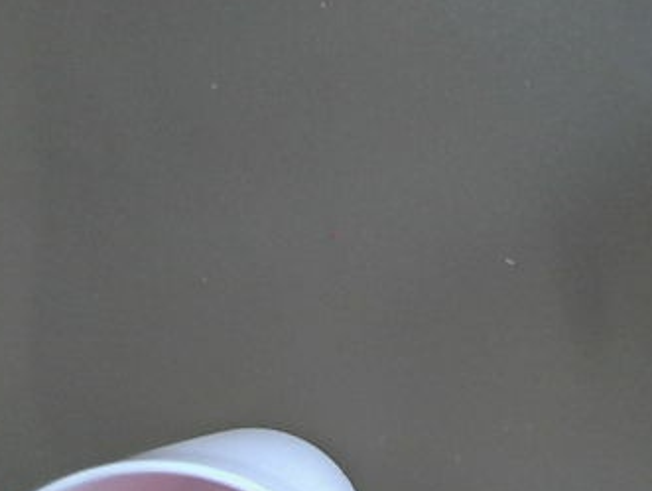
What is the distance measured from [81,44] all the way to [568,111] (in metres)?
0.13

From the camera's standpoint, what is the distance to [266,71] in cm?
23.5

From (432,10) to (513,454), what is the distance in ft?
0.37

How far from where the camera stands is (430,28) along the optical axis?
23.0 cm

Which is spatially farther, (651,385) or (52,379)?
(52,379)

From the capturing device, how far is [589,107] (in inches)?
8.83

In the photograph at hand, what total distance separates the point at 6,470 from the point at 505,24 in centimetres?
17.1

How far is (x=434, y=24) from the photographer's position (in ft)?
0.75

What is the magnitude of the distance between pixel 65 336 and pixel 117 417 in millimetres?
25

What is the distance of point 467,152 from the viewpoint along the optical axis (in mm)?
228

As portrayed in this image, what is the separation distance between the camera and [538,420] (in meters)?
0.23

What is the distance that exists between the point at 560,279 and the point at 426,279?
0.03 meters

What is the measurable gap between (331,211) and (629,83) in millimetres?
82

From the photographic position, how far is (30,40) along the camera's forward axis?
0.799 feet

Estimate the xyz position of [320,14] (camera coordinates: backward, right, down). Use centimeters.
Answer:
(-23.3, -0.1, -5.9)

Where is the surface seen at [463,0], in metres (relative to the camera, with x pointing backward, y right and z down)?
(-0.229, 0.035, -0.062)

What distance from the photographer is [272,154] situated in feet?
0.77

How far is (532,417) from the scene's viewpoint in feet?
0.74

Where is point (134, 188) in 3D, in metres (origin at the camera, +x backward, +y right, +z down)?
(-0.240, -0.049, -0.015)
